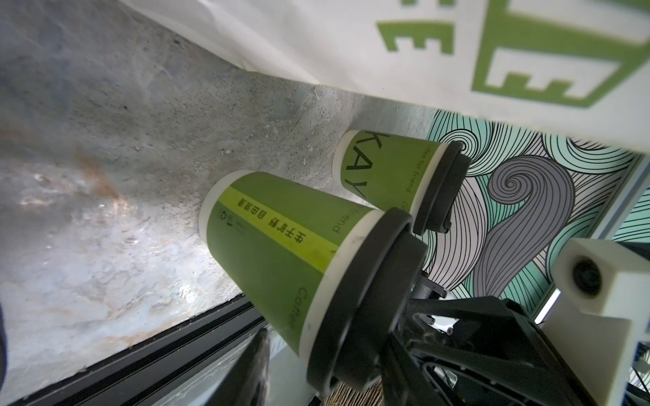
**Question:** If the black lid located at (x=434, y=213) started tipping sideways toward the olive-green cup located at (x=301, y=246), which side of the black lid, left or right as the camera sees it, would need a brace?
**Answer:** left

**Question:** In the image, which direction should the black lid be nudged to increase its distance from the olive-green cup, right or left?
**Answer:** right

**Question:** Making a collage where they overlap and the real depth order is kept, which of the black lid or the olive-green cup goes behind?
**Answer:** the black lid

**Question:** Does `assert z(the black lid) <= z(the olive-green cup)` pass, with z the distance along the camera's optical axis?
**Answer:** no

